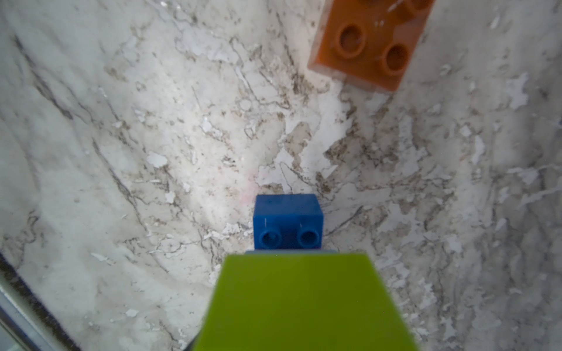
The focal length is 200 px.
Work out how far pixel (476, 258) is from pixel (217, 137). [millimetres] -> 173
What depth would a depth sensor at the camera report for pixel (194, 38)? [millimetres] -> 78
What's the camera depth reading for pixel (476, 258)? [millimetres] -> 127
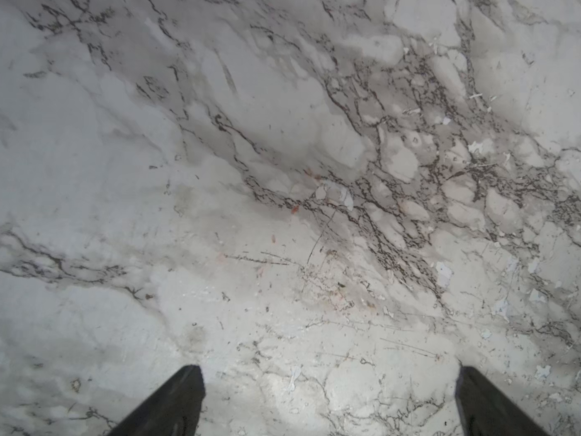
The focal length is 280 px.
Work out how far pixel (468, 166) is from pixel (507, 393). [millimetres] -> 171
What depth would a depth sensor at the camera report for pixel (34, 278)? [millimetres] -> 164
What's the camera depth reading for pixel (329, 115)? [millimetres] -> 176
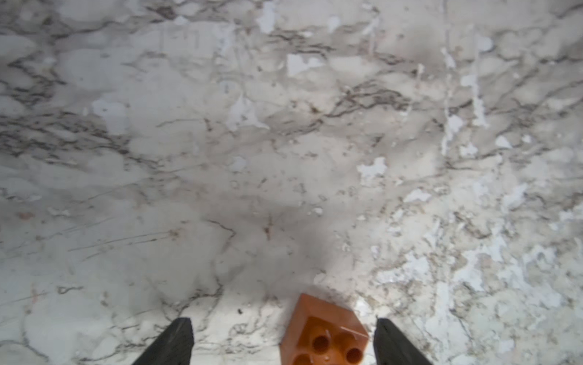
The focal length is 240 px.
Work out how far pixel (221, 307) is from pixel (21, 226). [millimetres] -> 99
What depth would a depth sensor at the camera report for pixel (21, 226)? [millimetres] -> 105
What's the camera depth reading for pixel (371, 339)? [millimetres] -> 134
